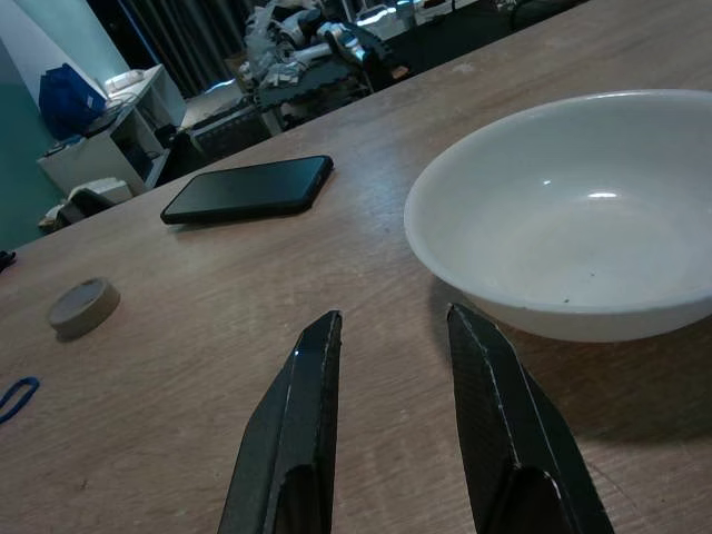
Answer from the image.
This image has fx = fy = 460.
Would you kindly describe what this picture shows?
Two dark gripper fingers reach over a wooden-looking table with a white bowl, a black phone, a small round grey object and a blue loop, with a cluttered room behind.
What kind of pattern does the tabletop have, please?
A light wood grain
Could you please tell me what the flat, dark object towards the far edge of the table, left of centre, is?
It is a black smartphone.
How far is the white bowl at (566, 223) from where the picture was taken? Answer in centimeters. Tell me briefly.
Roughly 23.1 cm.
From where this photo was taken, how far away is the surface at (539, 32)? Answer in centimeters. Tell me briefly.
Roughly 45.9 cm.
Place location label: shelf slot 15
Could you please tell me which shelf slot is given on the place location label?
Slot 15
